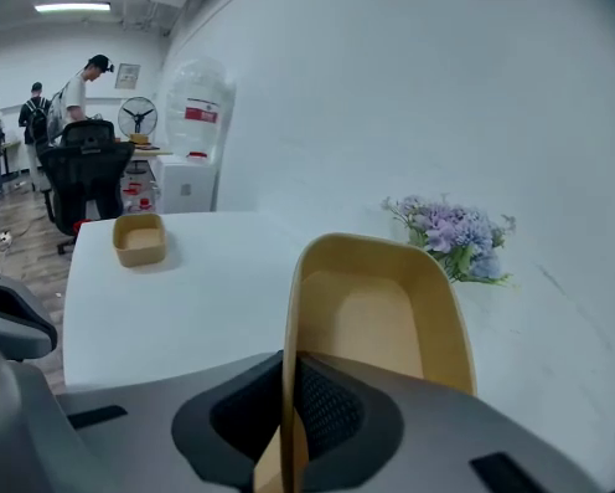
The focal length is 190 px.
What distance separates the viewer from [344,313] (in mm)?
151

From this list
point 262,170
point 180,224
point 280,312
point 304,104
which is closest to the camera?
point 280,312

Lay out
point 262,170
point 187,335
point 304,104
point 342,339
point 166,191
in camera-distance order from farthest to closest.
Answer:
point 166,191 > point 262,170 > point 304,104 > point 187,335 > point 342,339

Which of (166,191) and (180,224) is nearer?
(180,224)

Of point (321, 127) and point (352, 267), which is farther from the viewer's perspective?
point (321, 127)

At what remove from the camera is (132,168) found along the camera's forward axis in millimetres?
2858

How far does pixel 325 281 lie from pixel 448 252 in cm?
23.9

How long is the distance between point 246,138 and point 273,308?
78.1 centimetres

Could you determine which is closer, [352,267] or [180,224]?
[352,267]

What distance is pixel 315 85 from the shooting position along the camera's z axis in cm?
51.4

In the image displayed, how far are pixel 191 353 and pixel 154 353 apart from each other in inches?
2.22

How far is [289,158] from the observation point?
62.5cm

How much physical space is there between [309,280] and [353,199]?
400 mm

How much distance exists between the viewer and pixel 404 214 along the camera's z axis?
346 mm

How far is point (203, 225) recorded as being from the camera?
534 millimetres

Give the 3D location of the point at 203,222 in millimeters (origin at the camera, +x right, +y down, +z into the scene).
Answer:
(-329, -79, 543)

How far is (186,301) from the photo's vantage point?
0.294 m

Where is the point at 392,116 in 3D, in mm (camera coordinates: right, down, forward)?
(213, -322, 399)

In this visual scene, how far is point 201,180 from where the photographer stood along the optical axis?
92.7 cm

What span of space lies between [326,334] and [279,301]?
10.44 inches

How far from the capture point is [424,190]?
38.4 cm

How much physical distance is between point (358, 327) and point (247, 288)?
29.1cm

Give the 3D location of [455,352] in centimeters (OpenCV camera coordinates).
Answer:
(12.9, 8.7, 12.5)
